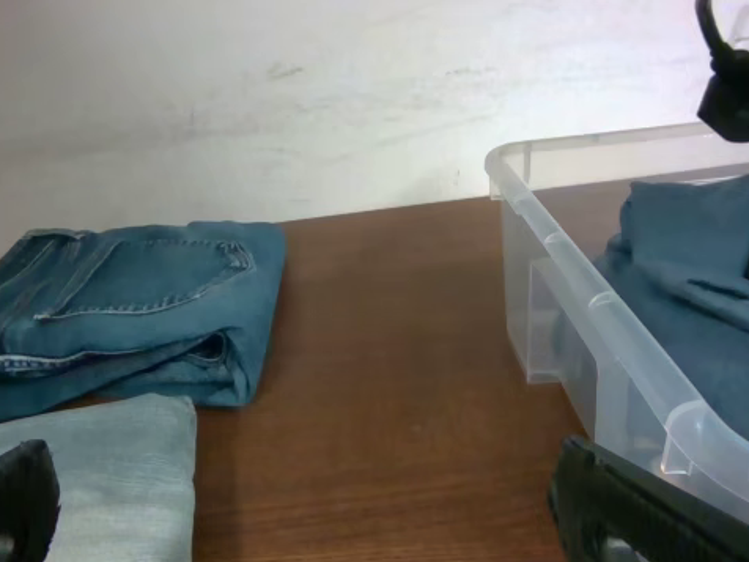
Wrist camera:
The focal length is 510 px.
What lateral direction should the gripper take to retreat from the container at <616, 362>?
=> Left.
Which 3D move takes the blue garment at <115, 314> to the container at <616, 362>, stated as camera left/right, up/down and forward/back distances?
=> Right by 24.8 cm, down by 0.6 cm, back by 19.7 cm.
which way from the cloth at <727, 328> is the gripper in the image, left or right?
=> Left.
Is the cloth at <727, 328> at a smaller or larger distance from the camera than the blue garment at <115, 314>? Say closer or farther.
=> Closer.
